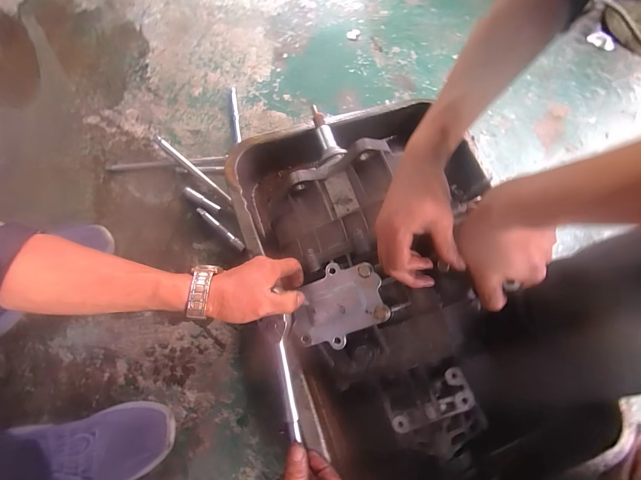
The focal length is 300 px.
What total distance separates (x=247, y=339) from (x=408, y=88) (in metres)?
0.651

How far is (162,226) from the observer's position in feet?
1.901

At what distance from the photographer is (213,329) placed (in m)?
0.522

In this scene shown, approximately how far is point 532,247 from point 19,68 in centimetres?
164.6

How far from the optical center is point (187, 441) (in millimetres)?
470

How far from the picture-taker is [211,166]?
60.5cm

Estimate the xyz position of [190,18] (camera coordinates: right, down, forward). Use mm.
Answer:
(-333, -567, 774)

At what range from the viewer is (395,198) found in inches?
11.63

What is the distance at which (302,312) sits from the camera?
0.395 m

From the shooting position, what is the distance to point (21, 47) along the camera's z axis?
1.034 m

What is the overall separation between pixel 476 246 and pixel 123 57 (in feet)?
2.766

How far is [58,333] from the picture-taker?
500mm

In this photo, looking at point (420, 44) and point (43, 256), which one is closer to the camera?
point (43, 256)

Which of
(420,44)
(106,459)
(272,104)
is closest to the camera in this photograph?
(106,459)

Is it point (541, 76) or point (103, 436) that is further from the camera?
point (541, 76)

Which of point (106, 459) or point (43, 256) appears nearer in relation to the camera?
point (43, 256)

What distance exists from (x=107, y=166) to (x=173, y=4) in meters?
0.501

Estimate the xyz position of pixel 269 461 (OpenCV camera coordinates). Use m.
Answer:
(-0.079, 0.343, 0.468)

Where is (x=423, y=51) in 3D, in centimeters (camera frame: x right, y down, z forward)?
(25.5, -46.6, 74.7)

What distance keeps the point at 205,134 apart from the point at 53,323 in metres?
0.438

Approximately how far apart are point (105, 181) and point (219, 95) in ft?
0.980

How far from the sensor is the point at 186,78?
0.684 m

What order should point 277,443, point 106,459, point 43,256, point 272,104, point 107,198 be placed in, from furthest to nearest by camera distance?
1. point 272,104
2. point 107,198
3. point 277,443
4. point 106,459
5. point 43,256
